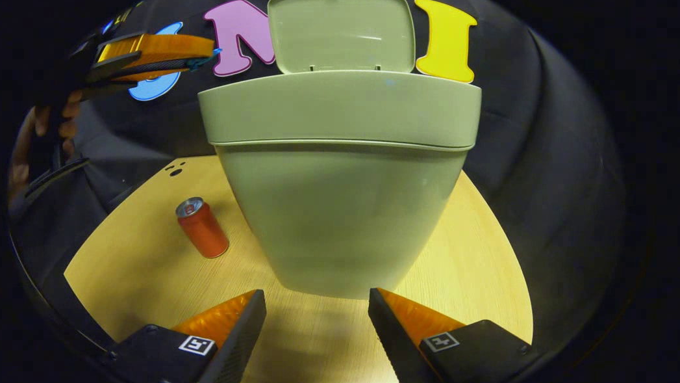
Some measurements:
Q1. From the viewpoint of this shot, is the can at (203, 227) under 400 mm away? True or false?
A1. True.

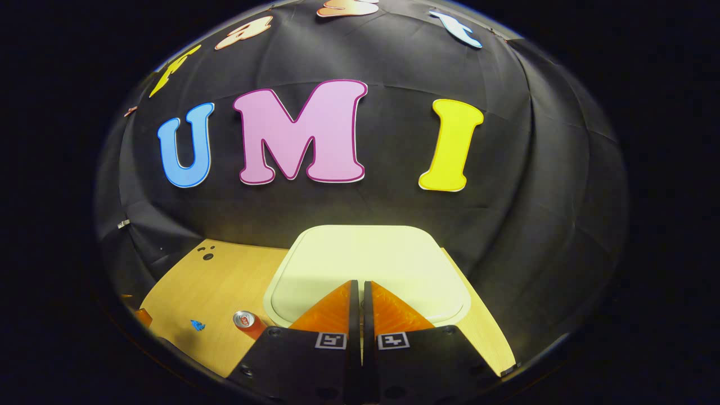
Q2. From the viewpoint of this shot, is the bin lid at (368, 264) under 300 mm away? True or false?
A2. True.

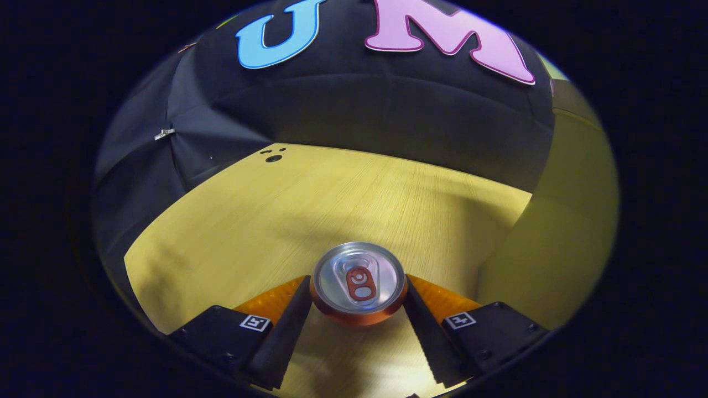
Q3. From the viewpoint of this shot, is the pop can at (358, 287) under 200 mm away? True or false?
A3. True.

